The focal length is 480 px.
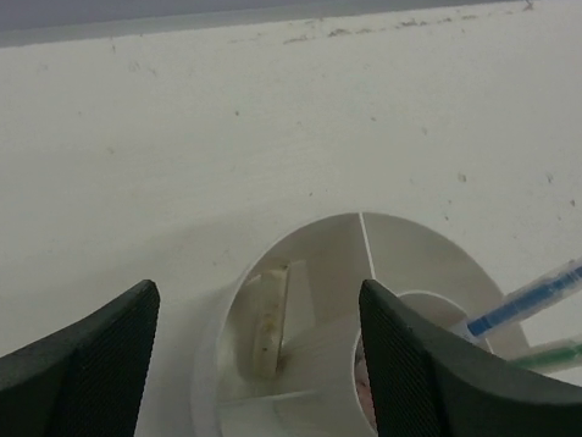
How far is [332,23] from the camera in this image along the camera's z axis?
1.272ft

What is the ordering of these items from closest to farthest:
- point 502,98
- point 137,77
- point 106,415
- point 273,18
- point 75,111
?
point 106,415 → point 75,111 → point 137,77 → point 273,18 → point 502,98

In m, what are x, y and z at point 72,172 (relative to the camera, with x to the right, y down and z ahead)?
(-0.128, -0.027, 0.275)

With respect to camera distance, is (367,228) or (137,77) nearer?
(367,228)

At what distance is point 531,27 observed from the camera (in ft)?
1.547

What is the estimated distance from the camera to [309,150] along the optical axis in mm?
334

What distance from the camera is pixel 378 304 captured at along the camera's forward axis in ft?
0.385

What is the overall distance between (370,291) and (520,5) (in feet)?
1.537

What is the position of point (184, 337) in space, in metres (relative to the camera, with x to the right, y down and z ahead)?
(-0.059, 0.066, 0.261)

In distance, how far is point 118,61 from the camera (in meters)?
0.313

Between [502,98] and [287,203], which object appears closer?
[287,203]

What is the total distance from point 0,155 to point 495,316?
0.267 meters

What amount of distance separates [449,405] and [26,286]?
0.238 metres

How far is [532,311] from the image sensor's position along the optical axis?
6.38 inches

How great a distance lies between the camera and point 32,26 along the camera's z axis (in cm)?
31.3

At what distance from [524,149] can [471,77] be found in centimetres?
7.6

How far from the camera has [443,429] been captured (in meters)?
0.075
